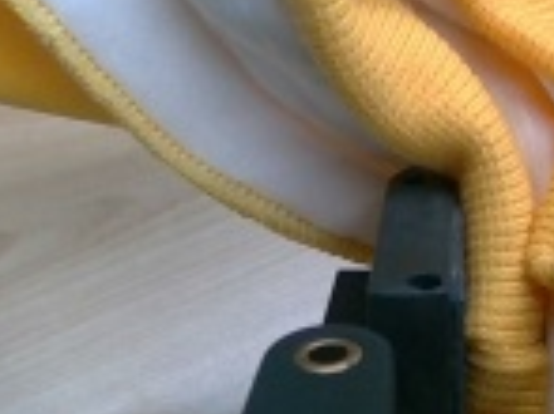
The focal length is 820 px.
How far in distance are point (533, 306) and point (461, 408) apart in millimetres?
18

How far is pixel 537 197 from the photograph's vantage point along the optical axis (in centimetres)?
9.5

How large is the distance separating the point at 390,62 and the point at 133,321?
0.20 metres

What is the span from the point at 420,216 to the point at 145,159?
0.23 meters

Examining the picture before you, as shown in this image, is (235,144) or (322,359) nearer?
(322,359)

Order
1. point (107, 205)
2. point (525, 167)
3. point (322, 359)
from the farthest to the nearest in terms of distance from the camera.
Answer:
1. point (107, 205)
2. point (525, 167)
3. point (322, 359)

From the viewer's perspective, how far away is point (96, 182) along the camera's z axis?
30.3 centimetres

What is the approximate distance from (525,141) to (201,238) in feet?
0.67

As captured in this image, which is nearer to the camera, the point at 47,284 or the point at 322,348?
the point at 322,348

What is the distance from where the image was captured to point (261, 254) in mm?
295

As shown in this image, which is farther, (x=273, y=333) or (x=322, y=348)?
(x=273, y=333)

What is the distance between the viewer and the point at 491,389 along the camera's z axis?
8.9cm

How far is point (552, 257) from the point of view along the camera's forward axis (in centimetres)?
8.9

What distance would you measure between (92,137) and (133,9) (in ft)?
0.69

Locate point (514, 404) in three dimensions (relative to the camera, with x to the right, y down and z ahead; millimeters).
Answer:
(27, 22, 89)

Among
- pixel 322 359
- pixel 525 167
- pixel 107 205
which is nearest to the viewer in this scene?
pixel 322 359

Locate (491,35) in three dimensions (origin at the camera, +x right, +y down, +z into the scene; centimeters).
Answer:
(2.6, -2.1, 9.7)

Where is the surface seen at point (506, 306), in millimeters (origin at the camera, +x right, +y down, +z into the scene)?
(26, 11, 89)

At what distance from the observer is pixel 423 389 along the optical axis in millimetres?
77

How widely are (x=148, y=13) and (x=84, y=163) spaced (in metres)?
0.20

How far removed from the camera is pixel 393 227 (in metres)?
0.09

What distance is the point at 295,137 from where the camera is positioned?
0.11 m

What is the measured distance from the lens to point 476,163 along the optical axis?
0.09m
